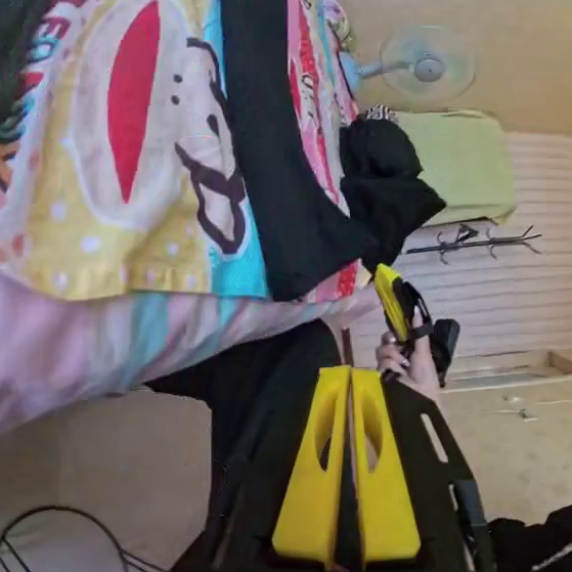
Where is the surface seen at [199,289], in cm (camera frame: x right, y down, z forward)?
(-5.8, 0.0, 19.5)

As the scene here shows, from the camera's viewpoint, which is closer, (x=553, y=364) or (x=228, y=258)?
(x=228, y=258)

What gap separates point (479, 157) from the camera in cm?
205.0

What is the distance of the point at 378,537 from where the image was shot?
47 millimetres

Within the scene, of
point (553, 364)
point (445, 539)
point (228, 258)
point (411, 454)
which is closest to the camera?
point (445, 539)

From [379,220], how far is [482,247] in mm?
2097

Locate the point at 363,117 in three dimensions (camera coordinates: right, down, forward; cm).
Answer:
(24.9, -65.7, 102.0)

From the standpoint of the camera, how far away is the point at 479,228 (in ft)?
7.35

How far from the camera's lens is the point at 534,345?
83.03 inches

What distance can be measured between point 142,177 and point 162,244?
0.129 ft

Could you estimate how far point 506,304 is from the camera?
2.23m

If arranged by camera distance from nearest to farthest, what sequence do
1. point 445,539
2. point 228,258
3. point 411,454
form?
point 445,539 → point 411,454 → point 228,258

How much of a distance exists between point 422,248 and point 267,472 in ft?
8.36

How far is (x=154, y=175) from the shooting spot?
0.16 metres

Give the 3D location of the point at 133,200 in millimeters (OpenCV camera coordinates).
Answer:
(-79, -48, 144)

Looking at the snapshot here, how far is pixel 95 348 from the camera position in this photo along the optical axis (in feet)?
0.43

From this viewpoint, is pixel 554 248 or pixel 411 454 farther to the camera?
pixel 554 248

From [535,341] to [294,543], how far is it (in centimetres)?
317.8

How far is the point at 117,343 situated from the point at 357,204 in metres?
0.78

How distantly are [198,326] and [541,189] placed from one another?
322.3 cm

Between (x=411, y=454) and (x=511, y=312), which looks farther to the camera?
(x=511, y=312)

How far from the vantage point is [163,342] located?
0.584 ft

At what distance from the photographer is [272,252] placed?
287 mm
